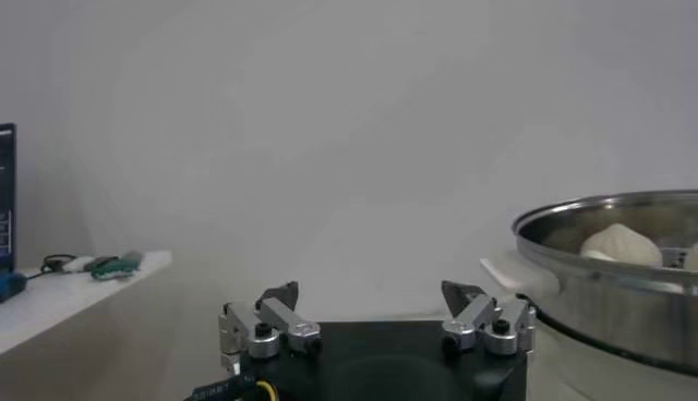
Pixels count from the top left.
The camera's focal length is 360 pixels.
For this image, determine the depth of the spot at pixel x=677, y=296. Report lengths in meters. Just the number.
0.225
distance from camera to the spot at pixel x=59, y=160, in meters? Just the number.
0.666
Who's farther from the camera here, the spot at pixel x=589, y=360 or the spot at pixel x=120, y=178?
spot at pixel x=120, y=178
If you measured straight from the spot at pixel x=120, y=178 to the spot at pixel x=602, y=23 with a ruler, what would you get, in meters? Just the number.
0.891
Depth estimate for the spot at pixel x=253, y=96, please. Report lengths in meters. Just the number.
0.631
